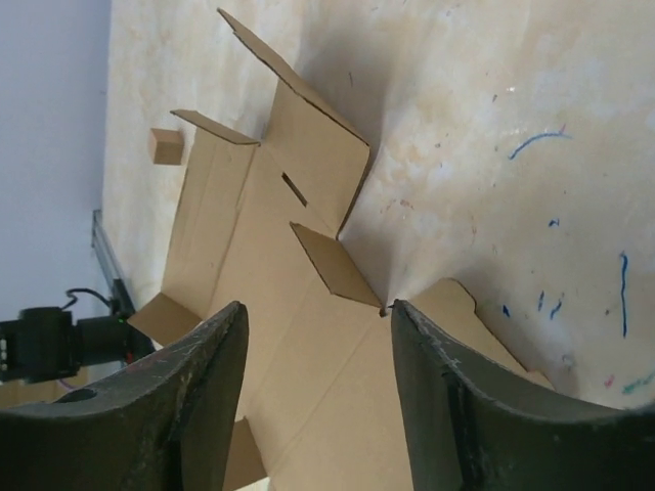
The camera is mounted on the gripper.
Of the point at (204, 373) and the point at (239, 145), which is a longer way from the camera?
The point at (239, 145)
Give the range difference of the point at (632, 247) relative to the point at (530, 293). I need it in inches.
About -1.0 in
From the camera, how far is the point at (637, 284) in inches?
About 4.9 in
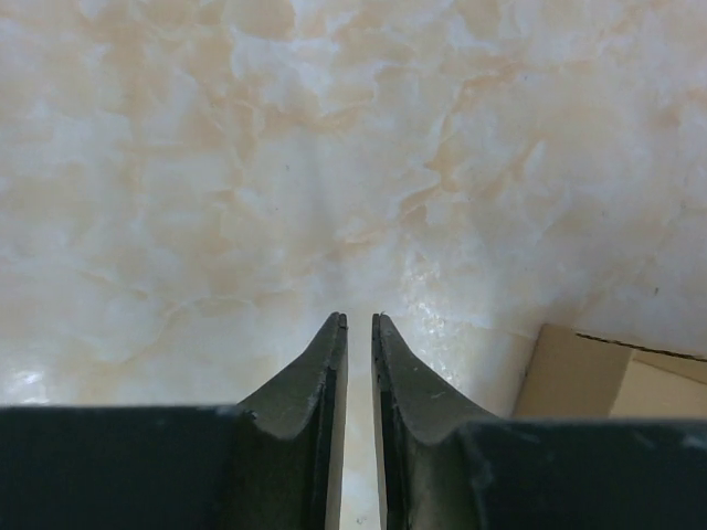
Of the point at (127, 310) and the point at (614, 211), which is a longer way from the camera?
The point at (614, 211)
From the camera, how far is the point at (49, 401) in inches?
About 7.0 in
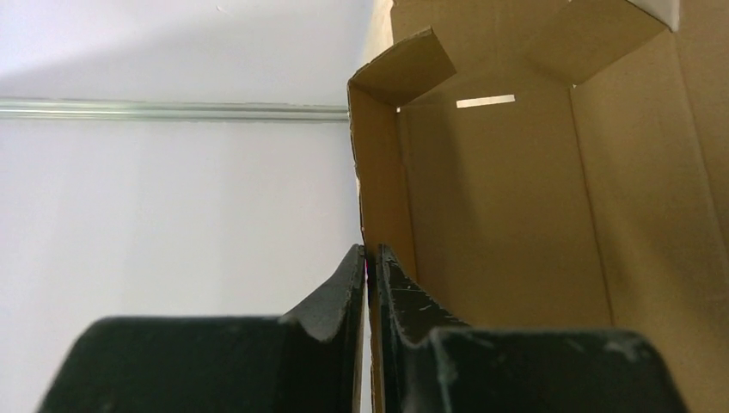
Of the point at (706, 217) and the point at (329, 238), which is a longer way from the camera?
The point at (329, 238)
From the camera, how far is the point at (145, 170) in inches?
About 30.4 in
